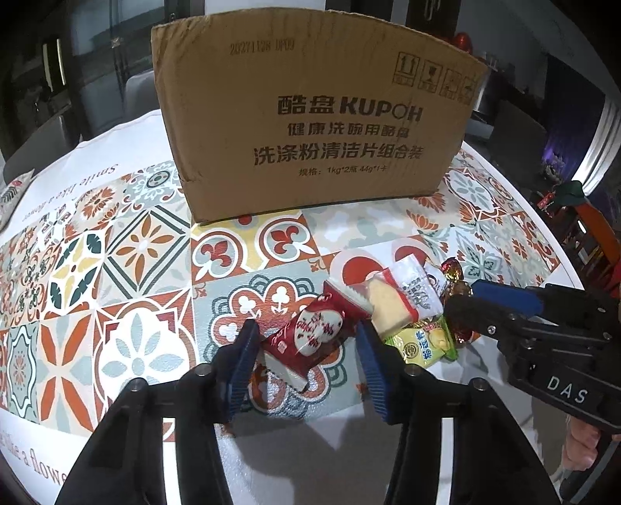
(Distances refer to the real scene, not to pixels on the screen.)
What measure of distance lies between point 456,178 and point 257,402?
0.32 meters

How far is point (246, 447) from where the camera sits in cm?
9.4

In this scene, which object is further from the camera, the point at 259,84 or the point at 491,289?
the point at 491,289

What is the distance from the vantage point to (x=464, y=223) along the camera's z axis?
0.20 m

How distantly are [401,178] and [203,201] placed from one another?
16.1 centimetres

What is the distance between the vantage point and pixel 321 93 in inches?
4.38

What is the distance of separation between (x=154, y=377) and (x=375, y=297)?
0.467 feet

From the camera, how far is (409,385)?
0.07 meters

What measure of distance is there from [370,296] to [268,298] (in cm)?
6.2

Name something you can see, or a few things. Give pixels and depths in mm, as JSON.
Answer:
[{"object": "green packet", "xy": [421, 343], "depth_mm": 122}, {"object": "pale yellow packet", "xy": [388, 307], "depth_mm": 132}, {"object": "red snack packet", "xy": [310, 336], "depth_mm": 114}, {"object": "table", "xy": [116, 241], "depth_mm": 164}]

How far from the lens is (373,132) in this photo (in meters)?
0.14

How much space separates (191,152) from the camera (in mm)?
120

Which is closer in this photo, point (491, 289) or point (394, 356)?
point (394, 356)

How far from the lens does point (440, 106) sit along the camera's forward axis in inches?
5.02

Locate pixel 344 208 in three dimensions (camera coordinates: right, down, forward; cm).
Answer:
(3.2, -4.7, 19.7)

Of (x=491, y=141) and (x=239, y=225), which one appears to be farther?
(x=491, y=141)

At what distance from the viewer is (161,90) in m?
0.08

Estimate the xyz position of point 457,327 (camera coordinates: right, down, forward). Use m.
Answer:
(0.093, 0.039, 0.124)
